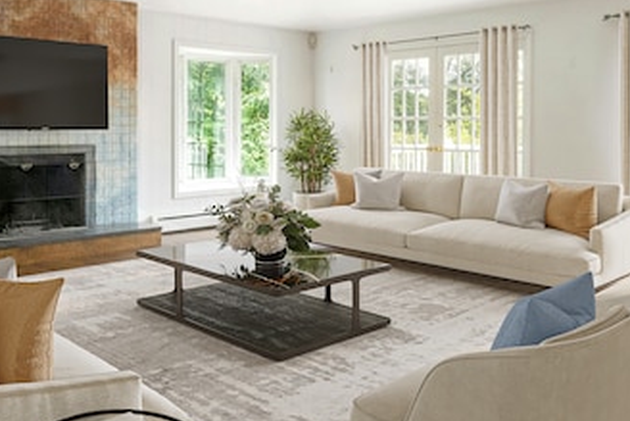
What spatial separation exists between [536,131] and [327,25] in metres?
3.13

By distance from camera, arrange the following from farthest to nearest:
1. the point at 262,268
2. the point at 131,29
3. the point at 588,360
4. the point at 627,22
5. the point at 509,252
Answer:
the point at 131,29 → the point at 627,22 → the point at 509,252 → the point at 262,268 → the point at 588,360

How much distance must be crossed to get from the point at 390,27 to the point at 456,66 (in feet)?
3.53

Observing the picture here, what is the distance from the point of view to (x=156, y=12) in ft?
25.2

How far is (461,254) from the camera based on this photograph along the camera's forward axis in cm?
535

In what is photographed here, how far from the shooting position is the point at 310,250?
4720 mm

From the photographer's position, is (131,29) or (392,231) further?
(131,29)

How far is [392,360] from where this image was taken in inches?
142

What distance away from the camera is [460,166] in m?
7.66

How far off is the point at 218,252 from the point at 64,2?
3.56 meters

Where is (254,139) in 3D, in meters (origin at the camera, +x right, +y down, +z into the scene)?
(-0.76, -0.91, 8.99)

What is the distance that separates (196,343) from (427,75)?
5.02 m

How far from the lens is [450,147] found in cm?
775

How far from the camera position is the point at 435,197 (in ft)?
21.2

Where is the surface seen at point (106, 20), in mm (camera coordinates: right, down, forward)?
(-2069, -1902, 7134)

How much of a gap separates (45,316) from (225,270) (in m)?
2.11

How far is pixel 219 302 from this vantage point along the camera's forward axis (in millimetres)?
4651

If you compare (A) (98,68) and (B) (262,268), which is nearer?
(B) (262,268)

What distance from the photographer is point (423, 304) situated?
4.72 meters

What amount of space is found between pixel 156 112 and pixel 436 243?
383 centimetres

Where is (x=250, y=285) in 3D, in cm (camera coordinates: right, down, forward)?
(-34, 41, 384)

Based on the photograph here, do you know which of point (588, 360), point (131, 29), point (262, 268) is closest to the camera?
point (588, 360)
